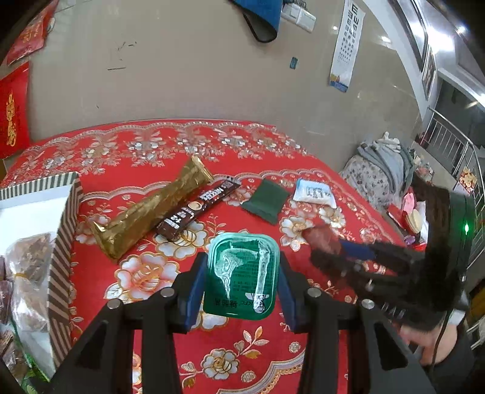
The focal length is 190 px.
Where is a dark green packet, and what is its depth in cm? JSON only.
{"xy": [265, 200], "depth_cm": 26.8}
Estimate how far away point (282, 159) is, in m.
0.420
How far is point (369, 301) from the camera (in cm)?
6.3
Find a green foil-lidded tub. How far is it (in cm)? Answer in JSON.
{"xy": [241, 279], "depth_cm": 10.1}
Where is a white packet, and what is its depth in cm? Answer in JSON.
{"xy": [315, 192], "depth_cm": 30.7}
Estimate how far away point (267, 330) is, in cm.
14.2
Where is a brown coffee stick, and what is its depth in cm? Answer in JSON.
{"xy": [197, 209], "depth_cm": 22.0}
